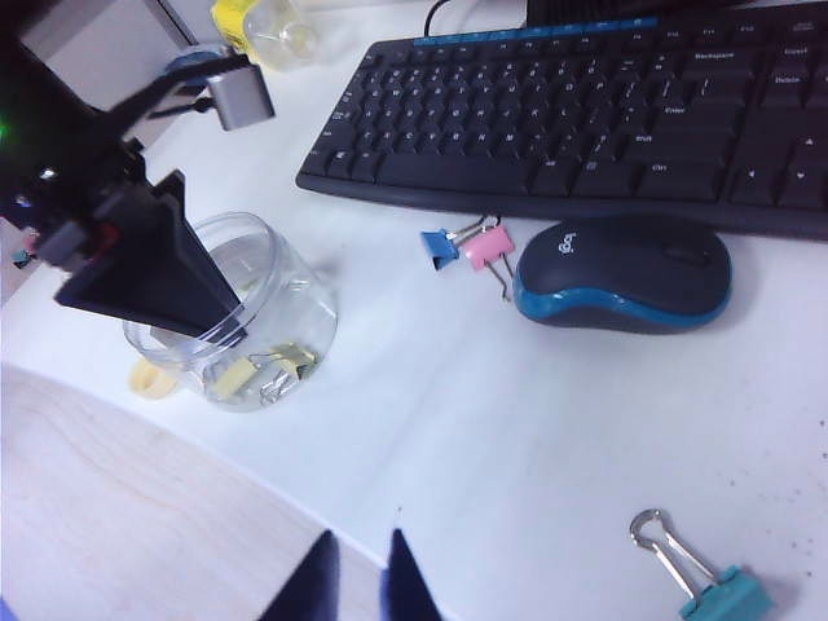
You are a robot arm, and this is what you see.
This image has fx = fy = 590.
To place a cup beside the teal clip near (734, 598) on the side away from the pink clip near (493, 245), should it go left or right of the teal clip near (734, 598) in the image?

right

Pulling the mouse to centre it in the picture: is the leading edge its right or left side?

left

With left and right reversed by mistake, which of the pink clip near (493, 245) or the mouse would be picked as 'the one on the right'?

the pink clip

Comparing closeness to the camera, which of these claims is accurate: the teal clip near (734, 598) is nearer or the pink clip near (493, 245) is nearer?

the teal clip is nearer

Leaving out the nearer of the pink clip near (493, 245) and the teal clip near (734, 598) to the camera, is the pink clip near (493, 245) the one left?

yes

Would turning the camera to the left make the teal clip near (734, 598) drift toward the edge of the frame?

yes

